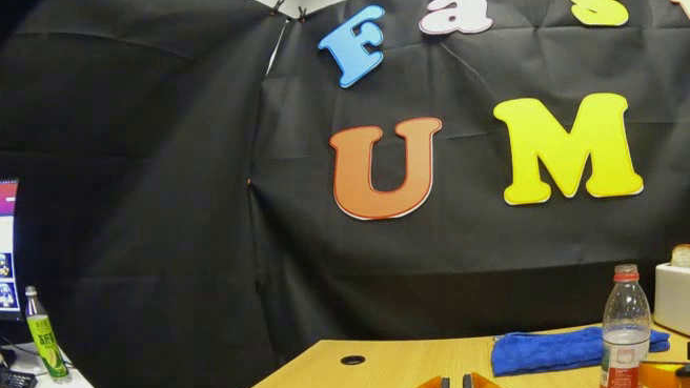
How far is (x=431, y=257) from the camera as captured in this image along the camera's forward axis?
740mm

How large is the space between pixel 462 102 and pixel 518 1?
0.49 meters

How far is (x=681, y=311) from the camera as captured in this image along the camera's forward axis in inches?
14.17

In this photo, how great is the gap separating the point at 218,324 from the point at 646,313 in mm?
909

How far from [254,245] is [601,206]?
3.031ft

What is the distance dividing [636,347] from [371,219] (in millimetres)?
671

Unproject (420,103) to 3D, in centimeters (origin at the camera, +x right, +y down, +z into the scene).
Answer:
(18.7, -28.1, 86.7)

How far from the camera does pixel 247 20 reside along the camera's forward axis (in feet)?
3.61

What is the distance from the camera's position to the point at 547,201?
64.9 cm

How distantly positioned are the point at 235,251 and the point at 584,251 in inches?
35.11

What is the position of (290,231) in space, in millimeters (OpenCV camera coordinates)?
(-154, 114, 931)

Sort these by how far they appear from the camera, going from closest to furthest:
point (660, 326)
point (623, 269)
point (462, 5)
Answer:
point (623, 269), point (660, 326), point (462, 5)

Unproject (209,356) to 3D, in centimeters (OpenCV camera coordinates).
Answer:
(-39.4, 44.4, 74.1)

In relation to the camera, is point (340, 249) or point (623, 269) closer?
point (623, 269)

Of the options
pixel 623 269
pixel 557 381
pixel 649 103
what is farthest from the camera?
pixel 649 103

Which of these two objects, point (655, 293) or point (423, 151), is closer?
point (655, 293)

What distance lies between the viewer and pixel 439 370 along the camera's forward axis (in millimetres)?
504

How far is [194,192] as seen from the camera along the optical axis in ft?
2.81

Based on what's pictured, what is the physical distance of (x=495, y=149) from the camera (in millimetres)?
731

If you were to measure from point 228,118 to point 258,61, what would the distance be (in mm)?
302

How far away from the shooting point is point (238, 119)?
1.02 meters

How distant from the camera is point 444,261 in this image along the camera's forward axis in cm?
72.4
